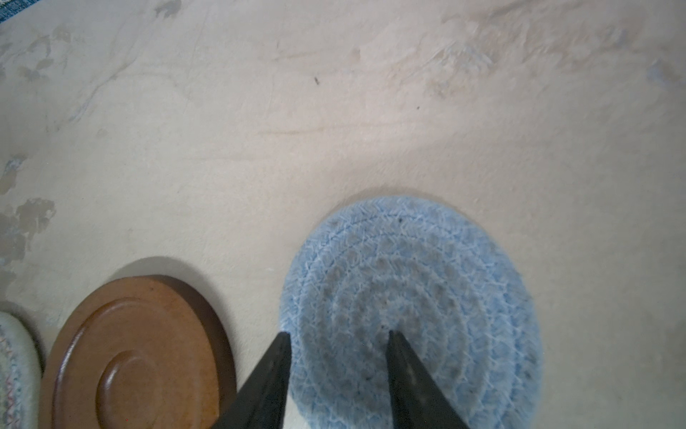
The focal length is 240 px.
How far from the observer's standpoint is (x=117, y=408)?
122mm

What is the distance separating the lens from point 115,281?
129 mm

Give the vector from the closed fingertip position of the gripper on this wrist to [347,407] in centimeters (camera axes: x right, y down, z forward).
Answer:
(0.5, 2.7, 0.7)

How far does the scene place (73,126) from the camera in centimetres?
17.2

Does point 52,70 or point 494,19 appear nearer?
point 494,19

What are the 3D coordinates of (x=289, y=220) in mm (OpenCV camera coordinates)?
(-25, 5, 124)

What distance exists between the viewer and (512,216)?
0.102m

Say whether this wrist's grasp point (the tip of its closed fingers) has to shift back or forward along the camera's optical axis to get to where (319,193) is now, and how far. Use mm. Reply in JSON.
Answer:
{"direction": "forward", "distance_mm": 28}

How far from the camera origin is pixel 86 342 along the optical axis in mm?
130

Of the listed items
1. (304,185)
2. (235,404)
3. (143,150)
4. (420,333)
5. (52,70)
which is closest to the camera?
(235,404)

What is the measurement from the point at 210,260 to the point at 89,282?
0.283 feet

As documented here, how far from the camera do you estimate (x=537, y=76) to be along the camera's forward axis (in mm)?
108

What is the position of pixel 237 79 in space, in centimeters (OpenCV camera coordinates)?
(-6.1, -7.5, 14.6)

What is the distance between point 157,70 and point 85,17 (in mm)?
98

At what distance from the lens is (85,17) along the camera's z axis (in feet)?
0.621

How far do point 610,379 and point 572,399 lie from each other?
0.015m

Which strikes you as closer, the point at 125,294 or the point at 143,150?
the point at 125,294

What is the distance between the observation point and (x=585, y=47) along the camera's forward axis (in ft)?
0.347

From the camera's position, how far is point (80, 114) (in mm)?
172

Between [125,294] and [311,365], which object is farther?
[125,294]

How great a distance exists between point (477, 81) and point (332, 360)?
13.6cm

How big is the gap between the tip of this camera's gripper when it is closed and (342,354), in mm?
13

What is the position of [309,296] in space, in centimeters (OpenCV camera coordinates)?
(-1.3, 3.6, 11.0)

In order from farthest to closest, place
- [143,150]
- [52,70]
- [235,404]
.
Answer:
[52,70] > [143,150] > [235,404]

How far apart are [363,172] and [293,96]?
5.9 cm

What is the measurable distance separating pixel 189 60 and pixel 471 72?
0.551 feet

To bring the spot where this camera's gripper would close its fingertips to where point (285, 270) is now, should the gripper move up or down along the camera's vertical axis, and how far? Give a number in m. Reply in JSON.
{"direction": "up", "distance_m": 0.023}
